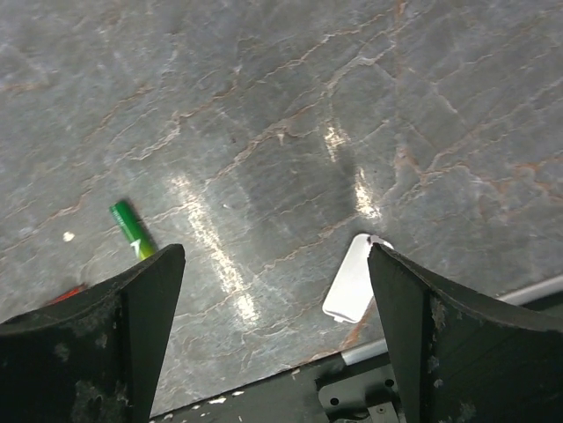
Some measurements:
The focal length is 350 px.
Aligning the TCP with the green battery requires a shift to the left.
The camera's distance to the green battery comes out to 219 mm.
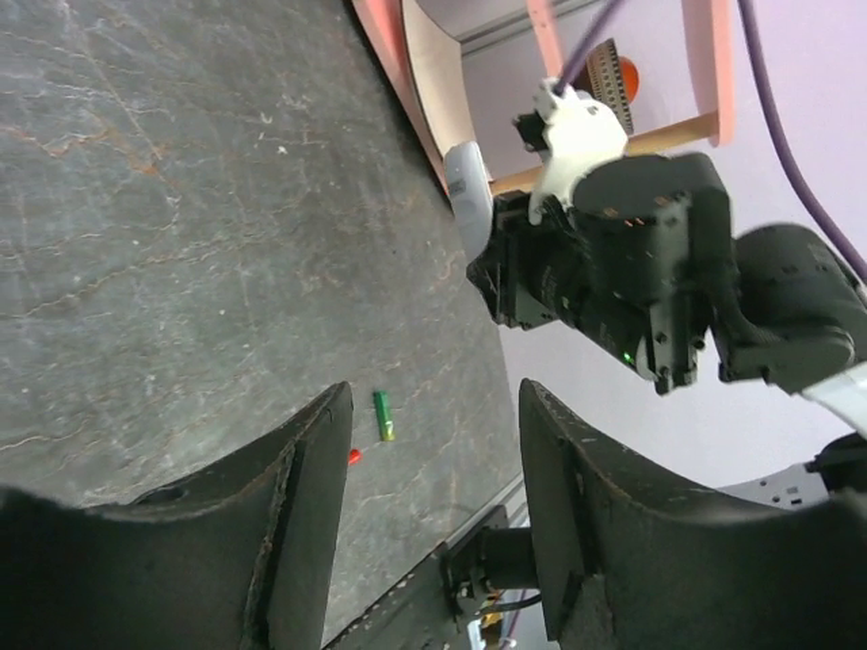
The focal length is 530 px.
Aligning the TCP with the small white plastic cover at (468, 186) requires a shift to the right.
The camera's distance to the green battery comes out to 459 mm.
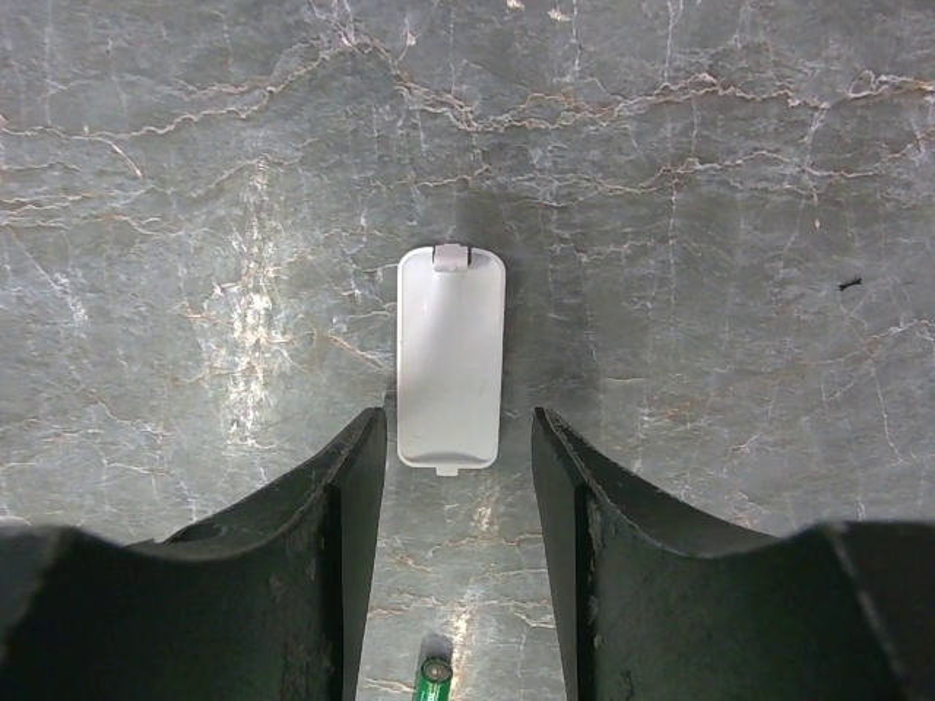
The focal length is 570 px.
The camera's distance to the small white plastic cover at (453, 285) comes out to 147 mm.
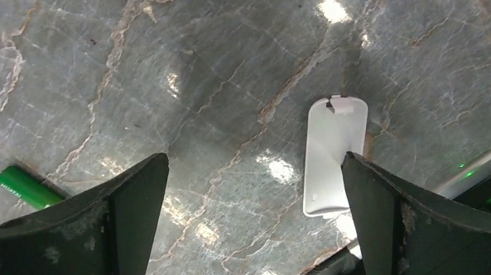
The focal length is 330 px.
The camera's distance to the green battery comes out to 158 mm.
